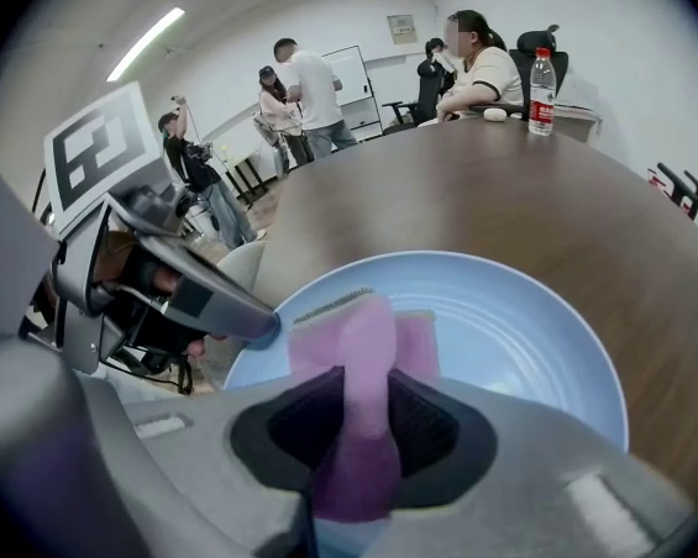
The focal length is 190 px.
Q1. How far is the plate at pixel column 518, row 322 from me, looking through this camera (centimetres)? Digits only.
A1. 9.5

Q2. How far is the cloth at pixel column 360, row 362 from me, looking through this camera (centimetres)? Digits only.
A2. 10.5

Q3. How far is the spot at pixel column 245, row 317 from me, looking through this camera (centimetres)? Digits only.
A3. 11.0

Q4. How far is the spot at pixel column 298, row 232 from me, looking through this camera (centimetres)? Digits only.
A4. 27.5

Q5. How far is the spot at pixel column 451, row 326 from me, looking through this camera (centimetres)? Digits only.
A5. 11.7

Q6. How far is the spot at pixel column 357, row 166 from me, looking through this camera (centimetres)? Digits only.
A6. 37.8

Q7. need distance the spot at pixel column 245, row 317 to the plate at pixel column 518, row 322
Measure in centimetres. Digits only.
A7. 17.7

Q8. Estimate the distance from the camera to the spot at pixel column 319, row 264. Measure in centimetres. Digits only.
A8. 21.3

